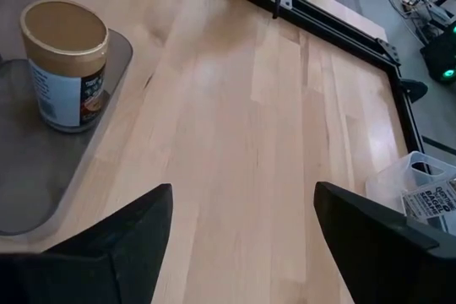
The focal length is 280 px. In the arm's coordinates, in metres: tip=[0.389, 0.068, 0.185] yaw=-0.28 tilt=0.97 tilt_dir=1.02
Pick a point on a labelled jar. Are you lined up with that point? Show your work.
Labelled jar: at (448, 193)
Spot straight below the gripper: (153, 268)
Offset right in the image ≈ 0.382 m
Offset up in the image ≈ 0.108 m
Image right, in the arm's axes = (cos(yaw), sin(yaw)) = (cos(-0.28), sin(-0.28)) = (0.961, -0.276)
Image up, in the arm's axes = (-sin(yaw), cos(yaw)) = (0.276, 0.961)
Move = offset right × image right + offset up × image up = 0.382 × (0.961, -0.276) + 0.108 × (0.276, 0.961) = (0.397, -0.002) m
Goal = tip + move = (0.389, 0.068) + (0.397, -0.002) = (0.786, 0.066) m
Distance to move = √(0.397² + (-0.002)²) = 0.397 m
Lined up (within 0.02 m)? 0.397 ≥ 0.02, so no
